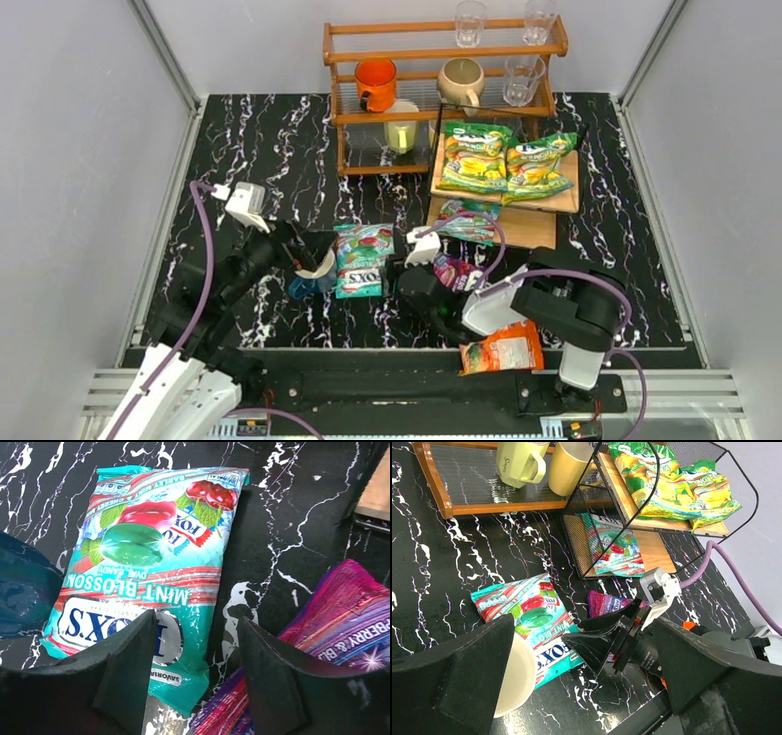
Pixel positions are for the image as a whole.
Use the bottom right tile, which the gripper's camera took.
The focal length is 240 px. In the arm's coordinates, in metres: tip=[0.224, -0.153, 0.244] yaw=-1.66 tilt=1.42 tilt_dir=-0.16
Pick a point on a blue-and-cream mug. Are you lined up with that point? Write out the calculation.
Blue-and-cream mug: at (516, 674)
Spot straight below the gripper: (529, 664)
Gap right in the image ~ -0.012 m
Gap up in the image ~ -0.011 m
Image right, in the arm's axes = (cos(yaw), sin(yaw)) = (cos(-1.66), sin(-1.66)) = (-0.089, -0.996)
Image up, in the arm's axes = (-sin(yaw), cos(yaw)) = (0.996, -0.089)
Move = gap right * image right + gap up * image up = -0.012 * (-0.089, -0.996) + (-0.011) * (0.996, -0.089) = (-0.010, 0.013) m
Target = tip + move = (0.224, -0.153) + (-0.010, 0.013) = (0.214, -0.140) m
Distance to move = sqrt((-0.010)**2 + 0.013**2) = 0.016 m
Lined up (within 0.02 m)? 0.016 < 0.02, so yes
